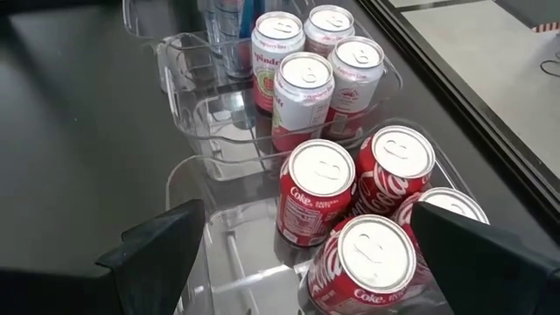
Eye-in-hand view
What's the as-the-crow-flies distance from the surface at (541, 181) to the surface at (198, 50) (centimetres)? 49.1 centimeters
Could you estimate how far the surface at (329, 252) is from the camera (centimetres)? 20.4 centimeters
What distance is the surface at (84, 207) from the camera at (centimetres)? 33.2 centimeters
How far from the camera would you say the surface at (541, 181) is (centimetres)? 37.9 centimeters
